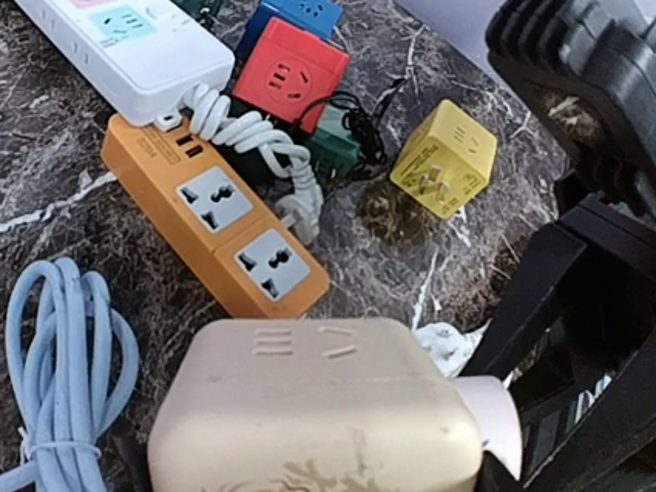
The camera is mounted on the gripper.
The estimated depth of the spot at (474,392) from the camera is 12 cm.
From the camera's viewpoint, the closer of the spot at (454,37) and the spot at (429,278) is the spot at (429,278).
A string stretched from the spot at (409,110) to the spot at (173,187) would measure 27 cm.
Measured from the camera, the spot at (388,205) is 40 cm away.
